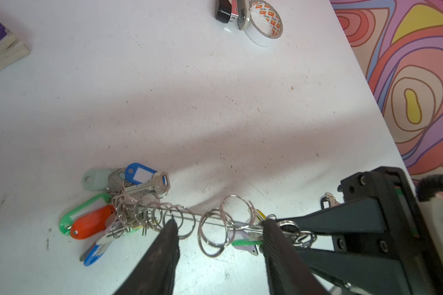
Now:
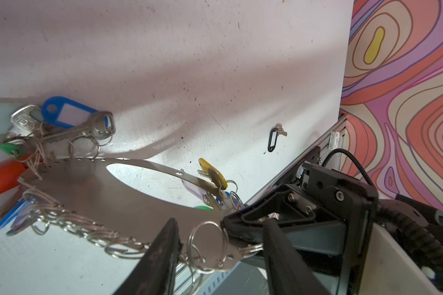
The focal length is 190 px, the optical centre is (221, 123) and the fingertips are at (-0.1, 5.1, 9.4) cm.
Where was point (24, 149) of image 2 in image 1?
[111, 199]
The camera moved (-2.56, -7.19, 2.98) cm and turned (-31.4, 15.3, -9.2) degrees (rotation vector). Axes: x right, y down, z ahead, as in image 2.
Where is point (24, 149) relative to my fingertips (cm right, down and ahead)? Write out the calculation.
Same point in image 1: (111, 199)
Lens distortion: small
With the camera's turn undone = (111, 199) rotated by (31.4, -15.3, 9.2) degrees = (31, 69)
Disparity in y = 69 - 149 = -80 px
Pixels from centre = 69 - 123 = -54 px
Depth = (focal length * move down - pixels from centre * move ahead) / disparity = (190 * (-7.19) - (-54) * 2.98) / (-80) = (-1366.1 - (-160.92)) / (-80) = -1205.18 / (-80) = 15.1 cm
Right of the camera ~ -15.8 cm
Down from the camera ~ 2.0 cm
From the fingertips = (right, down, depth) - fingertips = (-15.8, 2.0, 15.1) - (-0.1, 5.1, 9.4) = (-15.7, -3.1, 5.7) cm
Would the fingertips close on that exact spot? no
